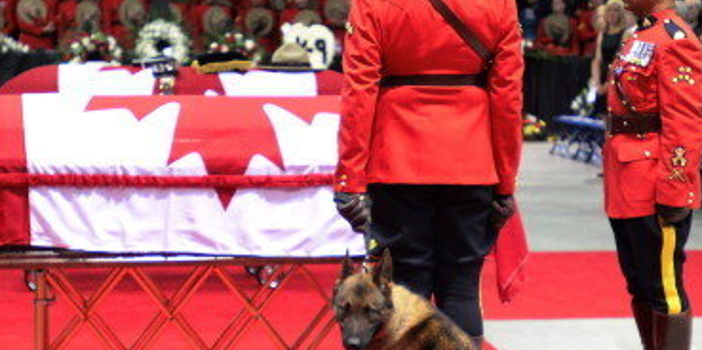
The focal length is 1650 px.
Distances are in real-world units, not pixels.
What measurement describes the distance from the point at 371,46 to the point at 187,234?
3.39 ft

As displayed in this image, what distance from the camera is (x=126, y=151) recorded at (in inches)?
198

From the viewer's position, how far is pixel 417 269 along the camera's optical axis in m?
4.49

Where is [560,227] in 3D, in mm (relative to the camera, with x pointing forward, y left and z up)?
(11008, -1398, -349)

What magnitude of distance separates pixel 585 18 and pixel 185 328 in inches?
595

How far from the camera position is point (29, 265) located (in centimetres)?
498

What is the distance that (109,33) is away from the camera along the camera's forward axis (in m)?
18.7

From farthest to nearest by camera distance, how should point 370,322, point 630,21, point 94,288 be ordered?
point 630,21, point 94,288, point 370,322

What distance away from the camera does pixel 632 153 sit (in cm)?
525

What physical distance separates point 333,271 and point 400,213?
13.4ft

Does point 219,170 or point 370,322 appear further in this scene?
point 219,170

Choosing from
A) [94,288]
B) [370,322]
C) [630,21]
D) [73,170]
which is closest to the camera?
[370,322]

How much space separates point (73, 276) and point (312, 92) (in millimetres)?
1678

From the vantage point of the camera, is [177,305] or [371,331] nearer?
[371,331]

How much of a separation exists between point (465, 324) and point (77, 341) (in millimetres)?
2565

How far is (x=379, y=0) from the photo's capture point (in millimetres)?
4335

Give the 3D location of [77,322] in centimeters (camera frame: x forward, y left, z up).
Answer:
(531, 87, -47)

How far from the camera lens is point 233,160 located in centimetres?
500

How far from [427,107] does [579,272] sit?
464cm

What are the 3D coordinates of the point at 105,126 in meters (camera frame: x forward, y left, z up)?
(5.06, 0.74, 0.15)

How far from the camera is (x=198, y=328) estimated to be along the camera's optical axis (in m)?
7.13

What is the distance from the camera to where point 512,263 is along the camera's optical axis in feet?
16.1
